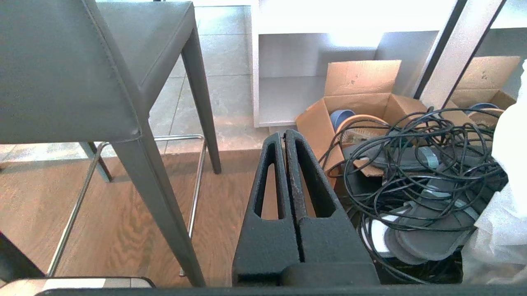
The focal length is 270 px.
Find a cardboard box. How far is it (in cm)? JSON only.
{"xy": [359, 80], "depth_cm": 88.0}
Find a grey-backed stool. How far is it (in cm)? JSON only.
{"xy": [90, 52], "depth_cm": 23.2}
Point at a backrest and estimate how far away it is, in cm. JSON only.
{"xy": [70, 102], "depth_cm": 25.8}
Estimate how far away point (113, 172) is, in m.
0.957
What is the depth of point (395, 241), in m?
0.469
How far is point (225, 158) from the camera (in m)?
1.012
